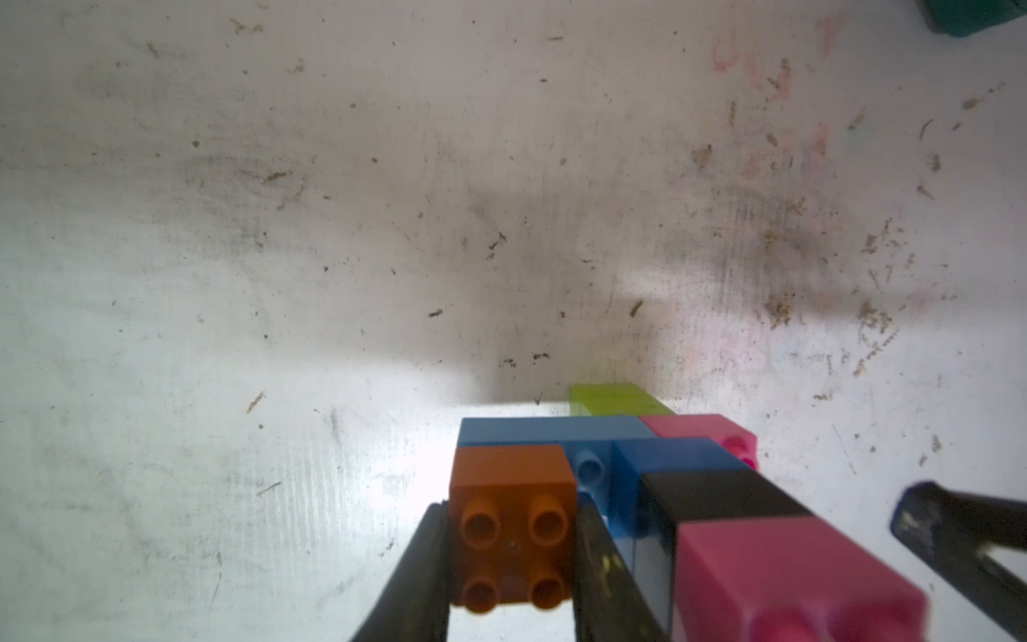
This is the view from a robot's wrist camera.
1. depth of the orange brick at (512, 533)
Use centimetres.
around 8.6 cm
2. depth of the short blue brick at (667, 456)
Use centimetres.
around 11.1 cm
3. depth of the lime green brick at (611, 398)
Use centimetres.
around 15.7 cm
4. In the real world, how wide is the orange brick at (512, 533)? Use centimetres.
around 2.7 cm
